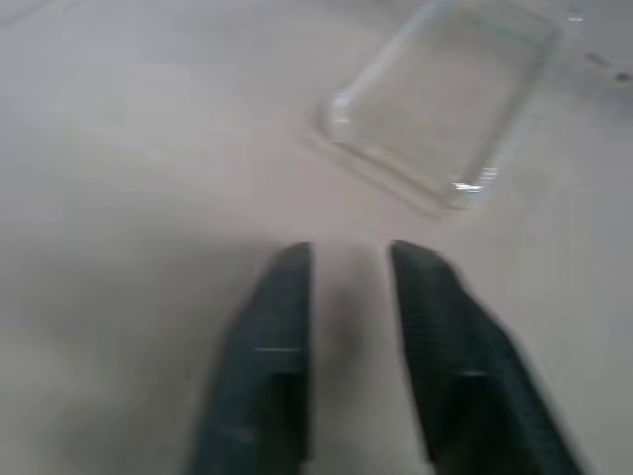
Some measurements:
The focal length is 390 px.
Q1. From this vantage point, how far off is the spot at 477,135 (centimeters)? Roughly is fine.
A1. About 13 centimeters

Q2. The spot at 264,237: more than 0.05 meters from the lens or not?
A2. Yes

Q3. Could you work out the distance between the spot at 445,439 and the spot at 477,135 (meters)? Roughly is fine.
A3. About 0.10 meters

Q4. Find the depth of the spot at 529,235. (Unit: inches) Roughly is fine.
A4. About 5 inches

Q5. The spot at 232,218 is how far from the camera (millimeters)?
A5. About 107 millimeters

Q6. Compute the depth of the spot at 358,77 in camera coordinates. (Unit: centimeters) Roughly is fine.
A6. About 14 centimeters

